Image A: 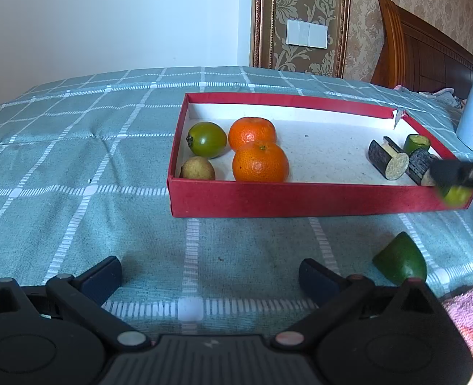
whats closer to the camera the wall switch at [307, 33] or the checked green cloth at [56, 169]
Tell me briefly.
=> The checked green cloth, it seems.
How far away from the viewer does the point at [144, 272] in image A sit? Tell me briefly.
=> About 0.147 meters from the camera.
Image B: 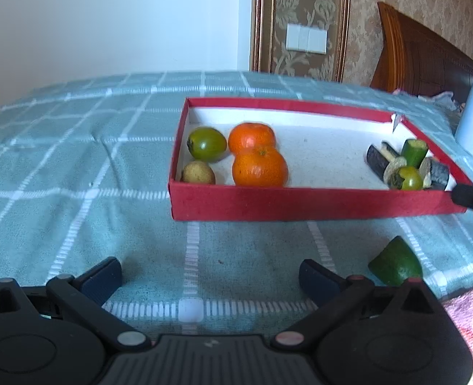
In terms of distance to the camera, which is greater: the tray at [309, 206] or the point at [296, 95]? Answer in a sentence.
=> It would be the point at [296, 95].
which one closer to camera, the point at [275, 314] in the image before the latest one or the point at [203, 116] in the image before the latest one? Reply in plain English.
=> The point at [275, 314] in the image before the latest one, it seems.
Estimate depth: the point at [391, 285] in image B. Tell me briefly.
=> Somewhere near 0.142 meters.
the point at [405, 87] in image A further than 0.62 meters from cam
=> Yes
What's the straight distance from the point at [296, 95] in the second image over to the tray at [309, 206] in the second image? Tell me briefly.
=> About 0.355 meters, straight-line.
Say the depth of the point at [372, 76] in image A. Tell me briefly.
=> Roughly 1.050 meters.
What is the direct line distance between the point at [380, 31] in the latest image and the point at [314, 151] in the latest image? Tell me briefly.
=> Close to 1.114 meters.
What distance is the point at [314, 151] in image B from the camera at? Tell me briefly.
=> 0.290 meters or so.
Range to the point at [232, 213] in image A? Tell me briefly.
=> Somewhere near 0.187 meters.
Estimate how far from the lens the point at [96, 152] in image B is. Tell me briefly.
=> Close to 0.262 meters.
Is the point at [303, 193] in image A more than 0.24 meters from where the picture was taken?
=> No
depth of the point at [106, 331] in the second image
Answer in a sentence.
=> It's roughly 0.059 meters from the lens.
